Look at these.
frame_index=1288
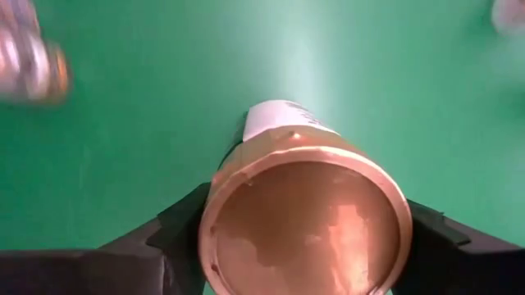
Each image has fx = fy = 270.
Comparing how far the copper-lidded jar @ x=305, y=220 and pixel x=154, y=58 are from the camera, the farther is pixel x=154, y=58.
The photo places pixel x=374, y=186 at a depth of 7.0 centimetres.
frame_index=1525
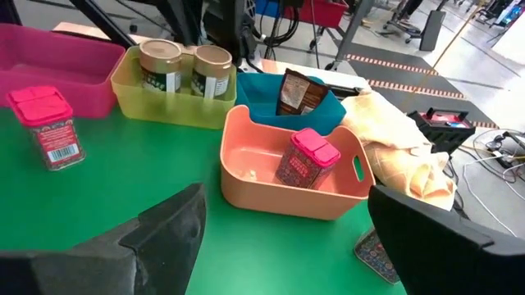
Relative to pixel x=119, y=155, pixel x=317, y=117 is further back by 8.6 centimetres.
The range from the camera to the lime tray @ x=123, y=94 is 39.1 centimetres.
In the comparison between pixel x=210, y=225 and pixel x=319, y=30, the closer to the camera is pixel x=210, y=225.
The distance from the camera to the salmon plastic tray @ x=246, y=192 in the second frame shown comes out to 32.1 centimetres.
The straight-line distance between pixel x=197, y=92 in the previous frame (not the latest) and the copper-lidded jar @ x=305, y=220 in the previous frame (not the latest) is 18.3 centimetres.
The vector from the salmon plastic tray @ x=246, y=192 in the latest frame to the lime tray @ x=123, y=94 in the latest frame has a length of 24.2 centimetres.
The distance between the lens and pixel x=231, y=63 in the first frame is 22.5 centimetres.
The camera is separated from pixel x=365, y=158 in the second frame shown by 38.1 centimetres.
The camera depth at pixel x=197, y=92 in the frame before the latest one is 22.6 centimetres.
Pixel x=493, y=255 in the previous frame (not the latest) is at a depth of 5.2 centimetres.
